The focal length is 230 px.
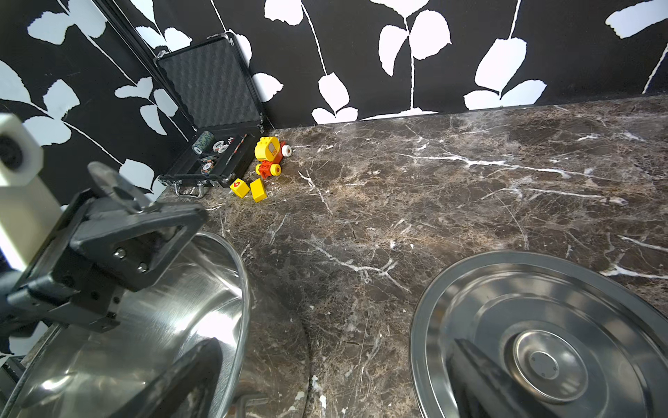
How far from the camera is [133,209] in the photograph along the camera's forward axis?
0.533 feet

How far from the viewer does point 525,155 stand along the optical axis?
394 millimetres

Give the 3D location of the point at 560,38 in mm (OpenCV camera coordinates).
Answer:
(384, -276, 389)

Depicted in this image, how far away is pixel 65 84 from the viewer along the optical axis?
20.89 inches

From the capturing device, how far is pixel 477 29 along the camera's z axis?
40.9 centimetres

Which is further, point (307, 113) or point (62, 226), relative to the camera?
point (307, 113)

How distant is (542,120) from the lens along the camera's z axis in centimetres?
42.7

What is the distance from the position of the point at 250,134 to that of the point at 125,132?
340 mm

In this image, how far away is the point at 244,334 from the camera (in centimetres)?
18.3

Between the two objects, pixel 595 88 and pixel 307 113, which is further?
pixel 307 113

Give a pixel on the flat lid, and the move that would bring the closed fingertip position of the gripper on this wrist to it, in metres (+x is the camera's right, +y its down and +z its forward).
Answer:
[542, 325], offset (0.231, 0.062, 0.159)

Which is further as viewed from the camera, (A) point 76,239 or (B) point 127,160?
(B) point 127,160

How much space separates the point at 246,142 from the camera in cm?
63.7

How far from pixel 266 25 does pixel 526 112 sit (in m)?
0.556

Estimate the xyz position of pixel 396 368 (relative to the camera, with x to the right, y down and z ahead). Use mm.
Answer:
(79, 172, 281)

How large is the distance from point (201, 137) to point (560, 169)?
2.748 feet

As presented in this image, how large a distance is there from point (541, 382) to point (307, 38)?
0.631 metres

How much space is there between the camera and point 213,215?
0.547 meters
